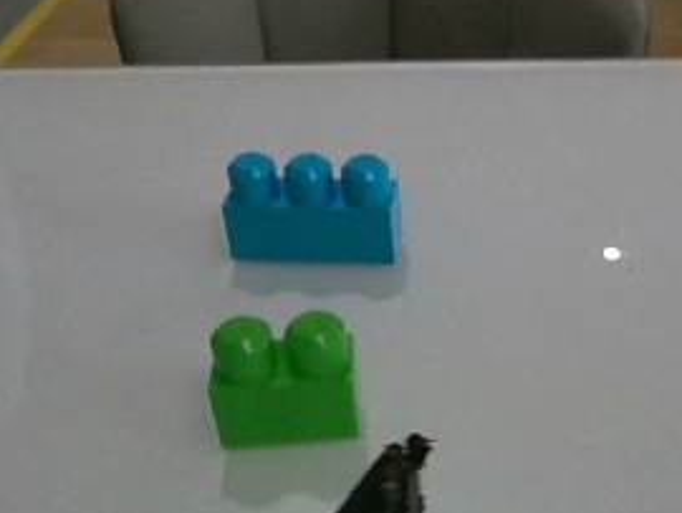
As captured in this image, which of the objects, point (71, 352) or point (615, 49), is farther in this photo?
point (615, 49)

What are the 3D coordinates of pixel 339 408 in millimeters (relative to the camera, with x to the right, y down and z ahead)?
(1, 67, 456)

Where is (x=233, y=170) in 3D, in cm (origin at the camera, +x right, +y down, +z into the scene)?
(-5.7, -4.7, 56.4)

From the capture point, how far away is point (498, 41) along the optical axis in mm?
944

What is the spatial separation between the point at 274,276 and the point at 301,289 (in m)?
0.02

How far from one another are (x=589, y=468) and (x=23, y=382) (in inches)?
11.25

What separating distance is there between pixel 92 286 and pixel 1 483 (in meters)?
0.14

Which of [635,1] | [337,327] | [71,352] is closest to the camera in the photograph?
[337,327]

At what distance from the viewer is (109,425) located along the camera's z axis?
1.643 feet

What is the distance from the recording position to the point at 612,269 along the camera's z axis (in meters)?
0.56

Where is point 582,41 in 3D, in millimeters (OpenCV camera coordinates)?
(213, -190, 867)

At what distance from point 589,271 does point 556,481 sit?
0.15 metres

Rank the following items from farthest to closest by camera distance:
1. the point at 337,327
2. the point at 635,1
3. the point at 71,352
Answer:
the point at 635,1
the point at 71,352
the point at 337,327

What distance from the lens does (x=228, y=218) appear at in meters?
0.57

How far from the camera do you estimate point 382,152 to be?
0.69 metres

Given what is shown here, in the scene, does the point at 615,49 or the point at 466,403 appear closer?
the point at 466,403

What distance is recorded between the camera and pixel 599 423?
46.3 centimetres

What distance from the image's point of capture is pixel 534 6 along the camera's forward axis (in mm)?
896

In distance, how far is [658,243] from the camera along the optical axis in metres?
0.57

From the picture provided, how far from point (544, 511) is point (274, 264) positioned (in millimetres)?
231

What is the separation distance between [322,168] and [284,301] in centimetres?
7.6

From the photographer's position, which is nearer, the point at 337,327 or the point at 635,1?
the point at 337,327

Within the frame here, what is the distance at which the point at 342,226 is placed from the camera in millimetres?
561
